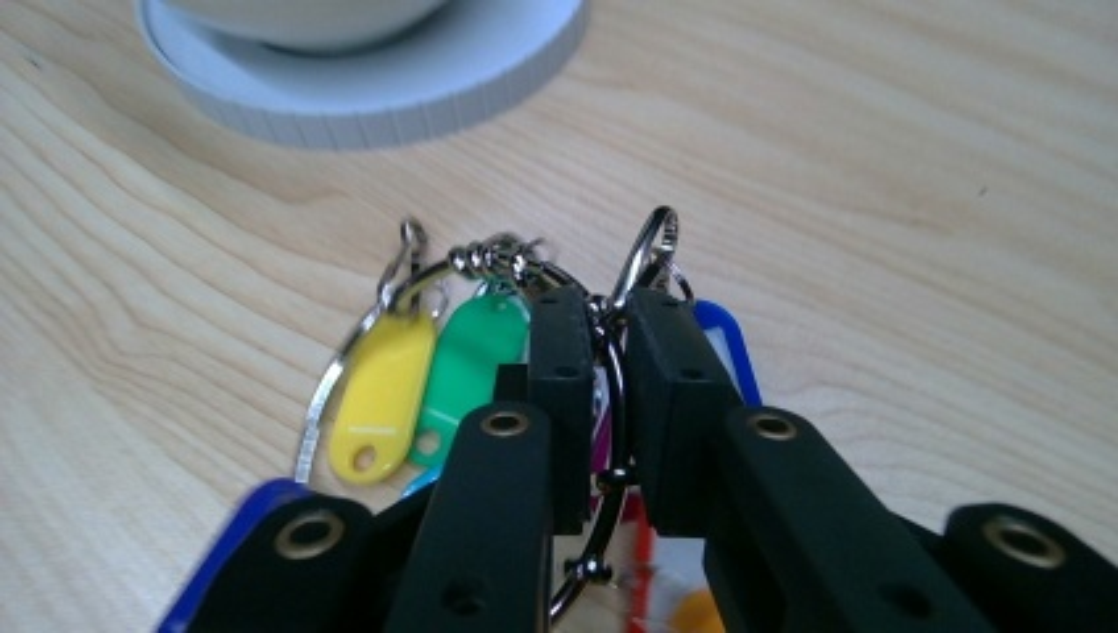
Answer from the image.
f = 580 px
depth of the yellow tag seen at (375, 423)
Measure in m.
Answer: 0.14 metres
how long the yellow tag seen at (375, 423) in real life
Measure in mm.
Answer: 44 millimetres
